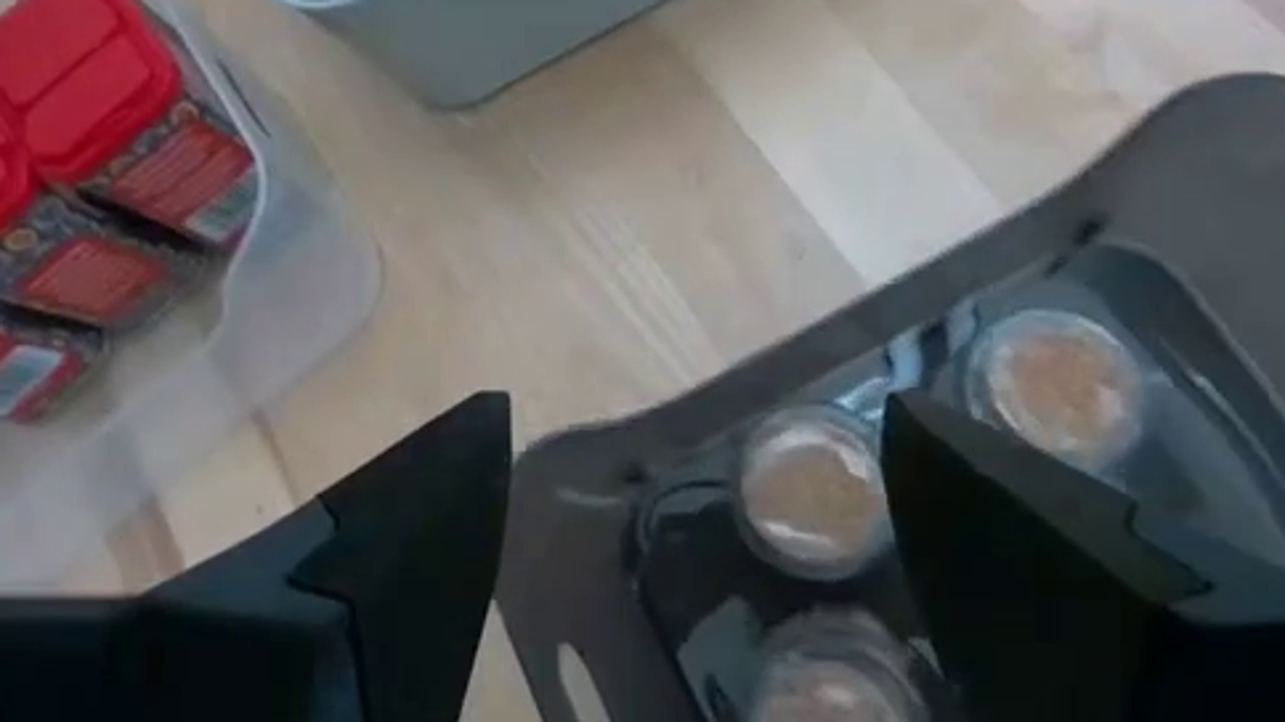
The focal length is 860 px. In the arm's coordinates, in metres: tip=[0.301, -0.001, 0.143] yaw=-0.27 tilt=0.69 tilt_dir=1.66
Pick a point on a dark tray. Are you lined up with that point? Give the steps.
Dark tray: pixel (1251, 173)
Going straight down, the gripper lands at: (786, 470)
Gap right in the image: about 0.116 m
Gap up in the image: about 0.072 m
Image right, in the arm's axes = (cos(yaw), sin(yaw)) = (cos(-0.27), sin(-0.27)) = (0.964, -0.267)
Image up, in the arm's axes = (-sin(yaw), cos(yaw)) = (0.267, 0.964)
Move = gap right * image right + gap up * image up = 0.116 * (0.964, -0.267) + 0.072 * (0.267, 0.964) = (0.131, 0.038) m
New position = tip + move = (0.301, -0.001) + (0.131, 0.038) = (0.432, 0.037) m
Distance to move = sqrt(0.131^2 + 0.038^2) = 0.136 m
Lined up (within 0.02 m)? 0.136 >= 0.02, so no
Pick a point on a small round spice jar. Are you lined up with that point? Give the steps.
Small round spice jar: pixel (808, 481)
Going straight down, the gripper lands at: (786, 470)
Gap right in the image: about 0.005 m
Gap up in the image: about -0.003 m
Image right, in the arm's axes = (cos(yaw), sin(yaw)) = (cos(-0.27), sin(-0.27)) = (0.964, -0.267)
Image up, in the arm's axes = (-sin(yaw), cos(yaw)) = (0.267, 0.964)
Move = gap right * image right + gap up * image up = 0.005 * (0.964, -0.267) + (-0.003) * (0.267, 0.964) = (0.004, -0.004) m
New position = tip + move = (0.301, -0.001) + (0.004, -0.004) = (0.305, -0.005) m
Distance to move = sqrt(0.004^2 + (-0.004)^2) = 0.006 m
Lined up (within 0.02 m)? 0.006 < 0.02, so yes
